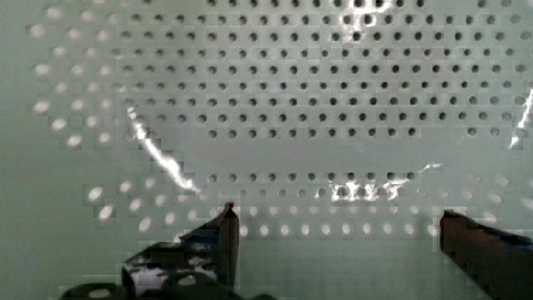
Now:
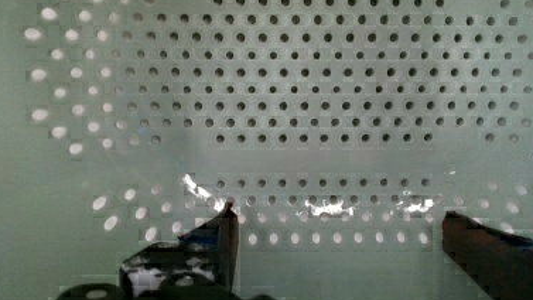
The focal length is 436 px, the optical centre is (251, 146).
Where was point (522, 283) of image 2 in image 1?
on the gripper
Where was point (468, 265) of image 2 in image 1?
on the gripper
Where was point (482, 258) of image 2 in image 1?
on the gripper
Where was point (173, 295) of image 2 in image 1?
on the gripper
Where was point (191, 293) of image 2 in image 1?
on the gripper
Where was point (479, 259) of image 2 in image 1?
on the gripper
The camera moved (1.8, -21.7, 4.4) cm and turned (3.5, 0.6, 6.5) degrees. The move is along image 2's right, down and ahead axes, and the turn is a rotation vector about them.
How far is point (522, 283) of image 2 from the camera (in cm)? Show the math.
Match in image 1: it moves with the camera, so can't triangulate
Estimated depth ≈ 12.3 cm
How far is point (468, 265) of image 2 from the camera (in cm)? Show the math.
Match in image 1: it moves with the camera, so can't triangulate
Estimated depth ≈ 15.2 cm
